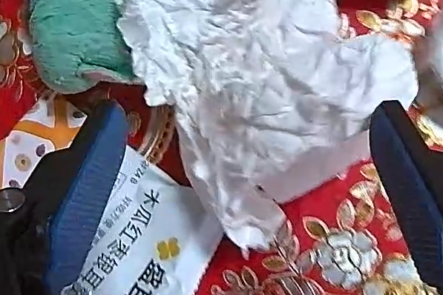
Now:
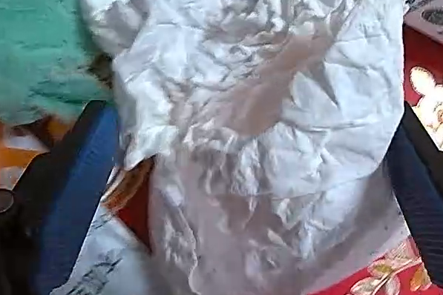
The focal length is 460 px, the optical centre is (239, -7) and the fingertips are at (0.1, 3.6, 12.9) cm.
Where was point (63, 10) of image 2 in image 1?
[96, 12]
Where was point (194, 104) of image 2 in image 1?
[203, 59]
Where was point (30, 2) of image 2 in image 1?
[73, 8]
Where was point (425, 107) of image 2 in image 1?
[376, 36]
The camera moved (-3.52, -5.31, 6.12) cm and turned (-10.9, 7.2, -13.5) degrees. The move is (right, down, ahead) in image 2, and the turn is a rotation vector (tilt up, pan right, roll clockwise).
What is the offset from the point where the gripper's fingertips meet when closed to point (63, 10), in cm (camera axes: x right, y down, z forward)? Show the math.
In image 1: (96, 12)
Lens distortion: significant, but it mostly cancels in the depth
Without the rotation = (96, 12) rotated by (10.9, -7.2, 13.5) degrees = (37, -120)
Disparity in y = -120 - 10 = -130 px
Pixels from centre = -120 - (-7) = -113 px
Depth = (focal length * move down - pixels from centre * move ahead) / disparity = (460 * (-5.31) - (-113) * 6.12) / (-130) = (-2442.6 - (-691.56)) / (-130) = -1751.04 / (-130) = 13.5 cm
Right of the camera ~ -5.5 cm
Down from the camera ~ 0.5 cm
Offset = (right, down, depth) - fingertips = (-5.5, 0.5, 13.5) - (0.1, 3.6, 12.9) = (-5.6, -3.1, 0.6) cm
Would closing now pinch that exact spot? no
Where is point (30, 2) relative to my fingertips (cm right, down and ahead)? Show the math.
In image 1: (73, 8)
Lens distortion: significant, but it mostly cancels in the depth
Without the rotation = (73, 8) rotated by (10.9, -7.2, 13.5) degrees = (12, -131)
Disparity in y = -131 - 2 = -133 px
Pixels from centre = -131 - (-7) = -124 px
Depth = (focal length * move down - pixels from centre * move ahead) / disparity = (460 * (-5.31) - (-124) * 6.12) / (-133) = (-2442.6 - (-758.88)) / (-133) = -1683.72 / (-133) = 12.7 cm
Right of the camera ~ -6.2 cm
Down from the camera ~ 0.3 cm
Offset = (right, down, depth) - fingertips = (-6.2, 0.3, 12.7) - (0.1, 3.6, 12.9) = (-6.3, -3.3, -0.2) cm
Would closing now pinch that exact spot? no
